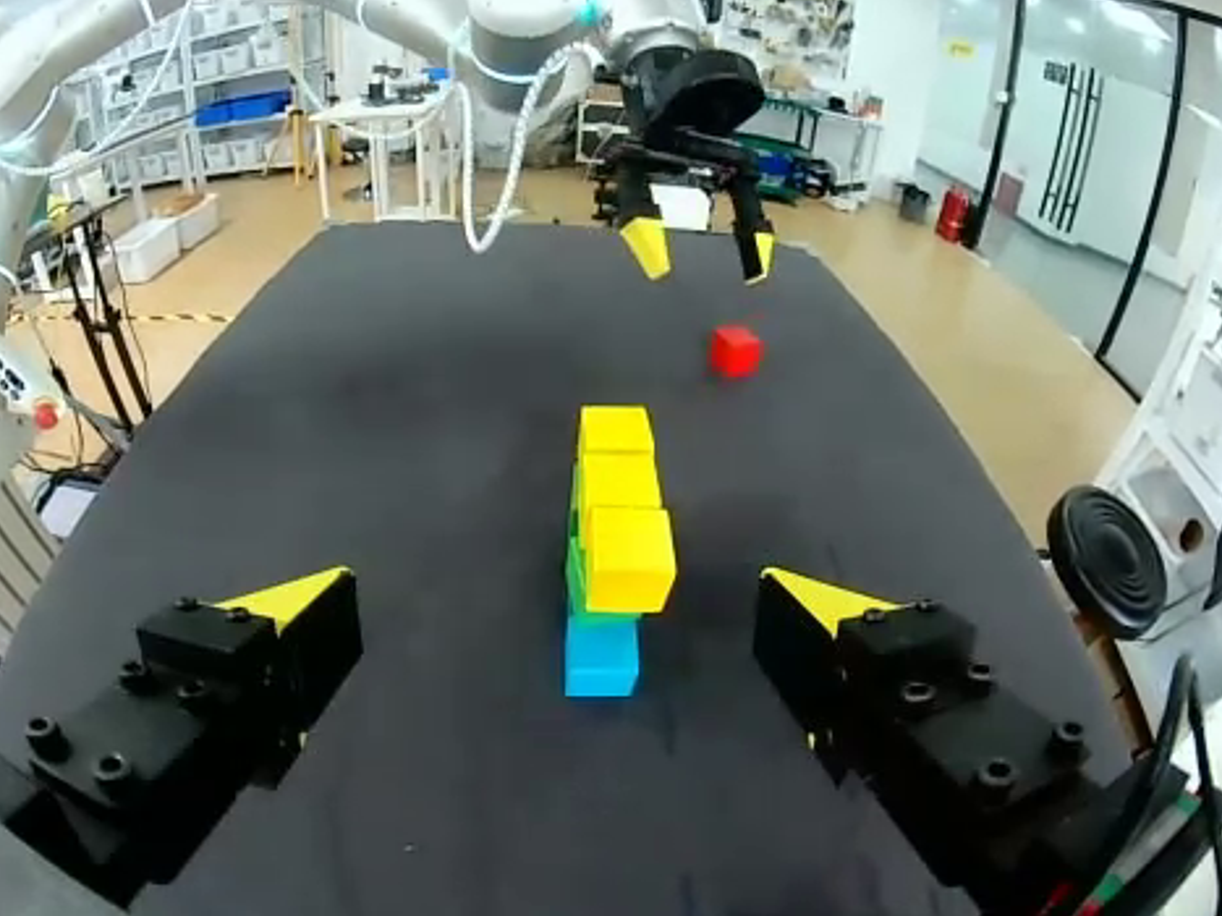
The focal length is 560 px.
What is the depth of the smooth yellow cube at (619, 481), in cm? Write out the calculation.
Physical size ≈ 3.3 cm
Edges: (576, 481), (658, 481)
Apparent size = 658 − 576 = 82 px
Distance = focal length × physical size ÷ apparent size = 560 × 3.3 ÷ 82 = 22.5 cm
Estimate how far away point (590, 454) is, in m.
0.23
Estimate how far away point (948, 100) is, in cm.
359.9
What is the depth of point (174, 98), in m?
3.29
